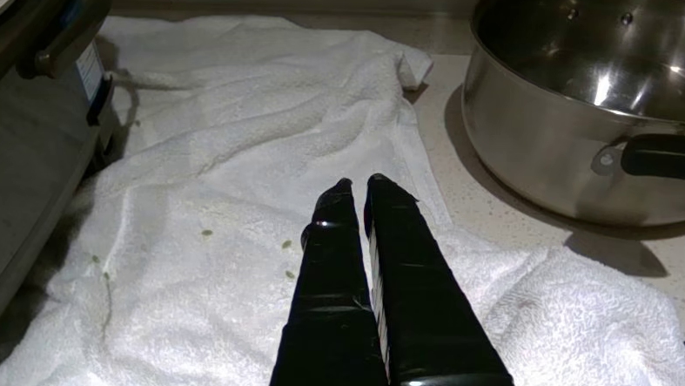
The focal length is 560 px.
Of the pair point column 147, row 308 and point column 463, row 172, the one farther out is point column 463, row 172.
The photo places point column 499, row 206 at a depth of 0.430 m.
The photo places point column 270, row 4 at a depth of 0.651 m.
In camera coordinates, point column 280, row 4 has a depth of 0.649 m.
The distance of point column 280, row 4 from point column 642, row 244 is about 0.455 m.
